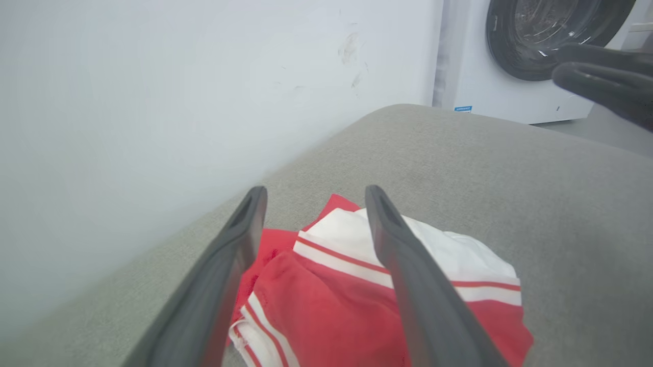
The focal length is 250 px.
- depth to pixel (x=277, y=21): 47.3 centimeters
- closer to viewer pixel (x=241, y=261) vs pixel (x=367, y=128): pixel (x=241, y=261)
- pixel (x=129, y=63) distance from viewpoint: 35.7 centimeters
- camera range to pixel (x=486, y=86): 95.2 centimeters
- distance from pixel (x=241, y=261) to pixel (x=129, y=63): 42.6 centimeters
- viewer distance to pixel (x=475, y=139): 43.7 centimeters
